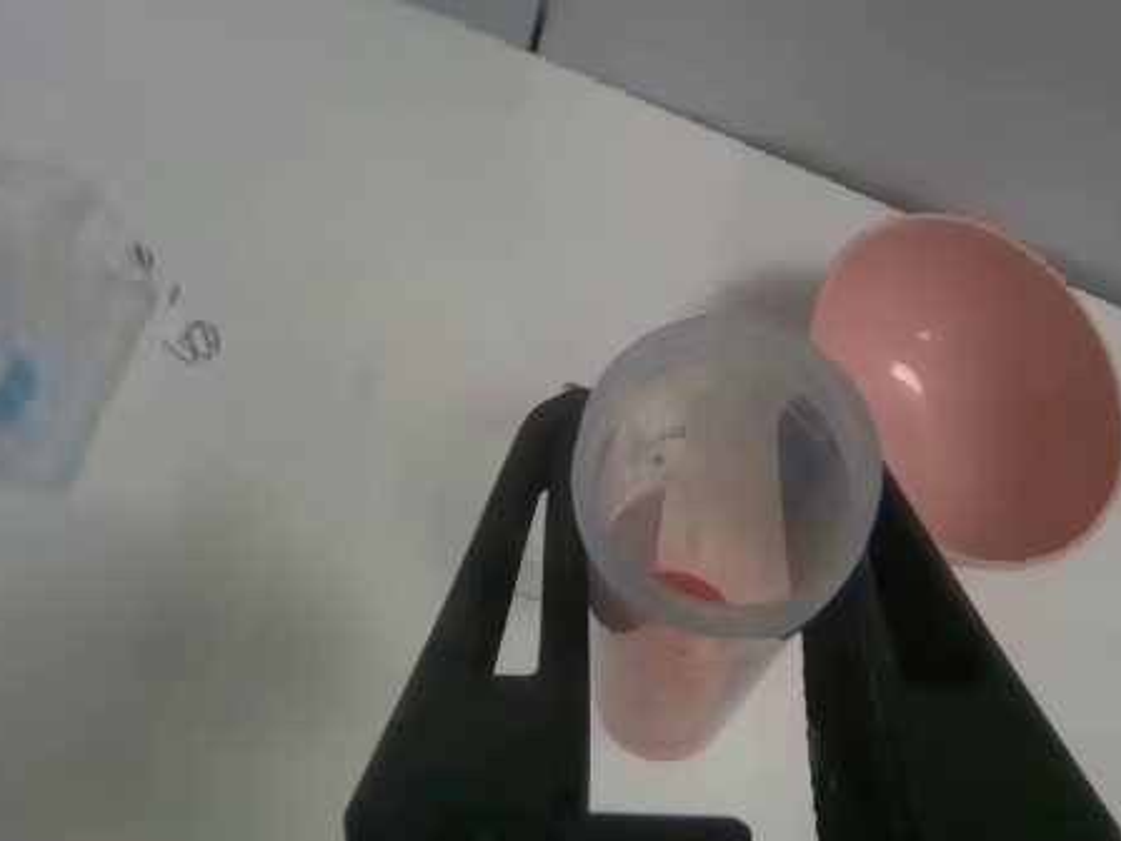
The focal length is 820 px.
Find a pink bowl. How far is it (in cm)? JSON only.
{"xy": [957, 329], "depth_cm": 37.4}
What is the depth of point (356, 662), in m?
0.295
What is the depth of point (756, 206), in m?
0.404
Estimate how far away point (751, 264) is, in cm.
39.3
